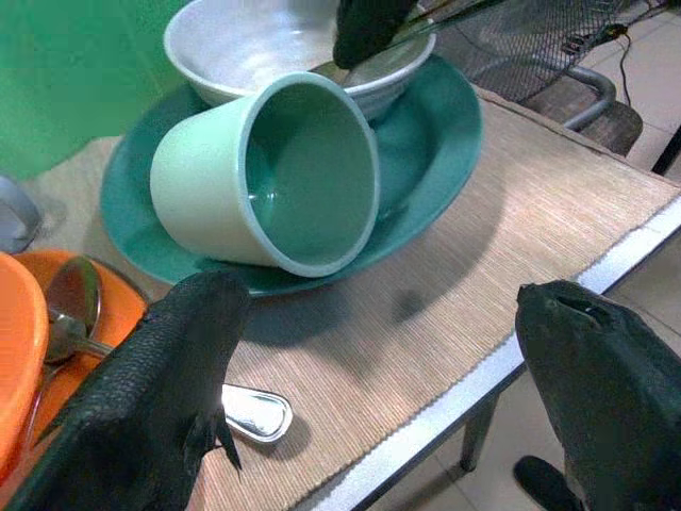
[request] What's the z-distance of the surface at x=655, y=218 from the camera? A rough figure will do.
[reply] I'd say 21 centimeters.
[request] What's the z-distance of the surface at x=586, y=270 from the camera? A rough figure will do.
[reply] I'd say 20 centimeters.
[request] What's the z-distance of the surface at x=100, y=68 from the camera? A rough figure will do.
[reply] I'd say 31 centimeters.
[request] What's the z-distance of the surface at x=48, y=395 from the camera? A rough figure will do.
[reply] I'd say 20 centimeters.
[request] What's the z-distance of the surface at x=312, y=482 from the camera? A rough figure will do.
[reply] I'd say 17 centimeters.
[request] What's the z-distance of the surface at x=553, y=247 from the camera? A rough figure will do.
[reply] I'd say 21 centimeters.
